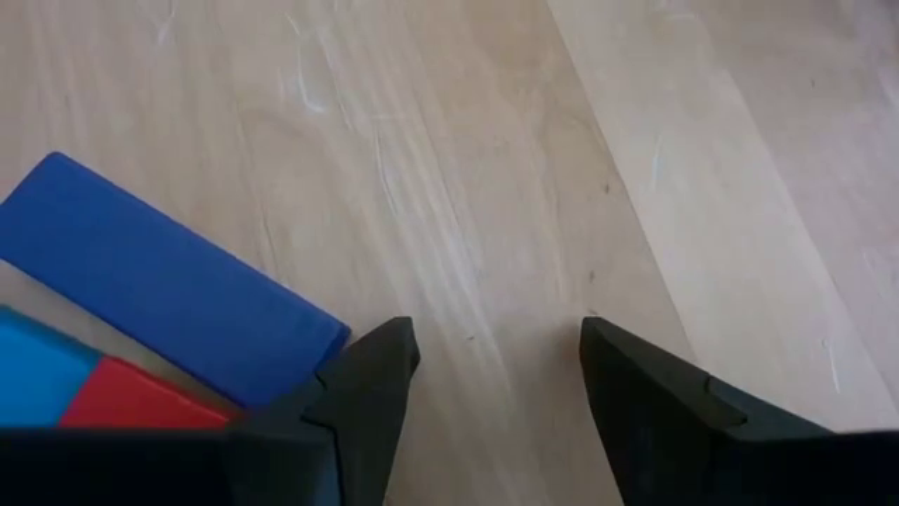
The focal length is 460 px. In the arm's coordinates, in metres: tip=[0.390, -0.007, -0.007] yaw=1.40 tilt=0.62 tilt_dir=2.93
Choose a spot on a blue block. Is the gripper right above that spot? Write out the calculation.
Blue block: at (239, 331)
Where the gripper would land: (493, 333)
Error right in the picture ≈ -0.057 m
Error up in the picture ≈ -0.002 m
Picture right, in the arm's axes = (cos(yaw), sin(yaw)) = (cos(1.40), sin(1.40)) = (0.170, 0.985)
Picture up, in the arm's axes = (-sin(yaw), cos(yaw)) = (-0.985, 0.170)
Move = error right × picture right + error up × picture up = -0.057 × (0.170, 0.985) + (-0.002) × (-0.985, 0.170) = (-0.008, -0.056) m
New position = tip + move = (0.390, -0.007) + (-0.008, -0.056) = (0.382, -0.063) m
Length of the move = √((-0.008)² + (-0.056)²) = 0.057 m
Lined up (within 0.02 m)? 0.057 ≥ 0.02, so no
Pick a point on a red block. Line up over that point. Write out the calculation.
Red block: at (122, 399)
Where the gripper would land: (493, 333)
Error right in the picture ≈ -0.073 m
Error up in the picture ≈ -0.016 m
Picture right, in the arm's axes = (cos(yaw), sin(yaw)) = (cos(1.40), sin(1.40)) = (0.170, 0.985)
Picture up, in the arm's axes = (-sin(yaw), cos(yaw)) = (-0.985, 0.170)
Move = error right × picture right + error up × picture up = -0.073 × (0.170, 0.985) + (-0.016) × (-0.985, 0.170) = (0.003, -0.075) m
New position = tip + move = (0.390, -0.007) + (0.003, -0.075) = (0.393, -0.082) m
Length of the move = √(0.003² + (-0.075)²) = 0.075 m
Lined up before moving (within 0.02 m)? 0.075 ≥ 0.02, so no
